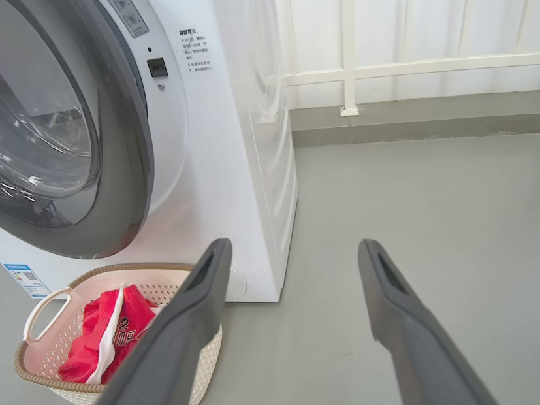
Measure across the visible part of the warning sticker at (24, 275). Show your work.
True size ≈ 10.1 cm
Edges: (14, 264), (44, 297)
Apparent size = √((44 − 14)² + (297 − 264)²) = 45 px
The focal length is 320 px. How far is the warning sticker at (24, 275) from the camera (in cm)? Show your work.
Distance from the camera = focal length × true size ÷ apparent size = 320 × 10.1 ÷ 45 = 71.8 cm
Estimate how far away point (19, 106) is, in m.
0.52
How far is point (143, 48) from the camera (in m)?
0.41
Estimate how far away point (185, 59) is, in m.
0.39
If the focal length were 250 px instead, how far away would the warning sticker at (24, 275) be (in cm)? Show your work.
Distance from the camera = focal length × true size ÷ apparent size = 250 × 10.1 ÷ 45 = 56.1 cm
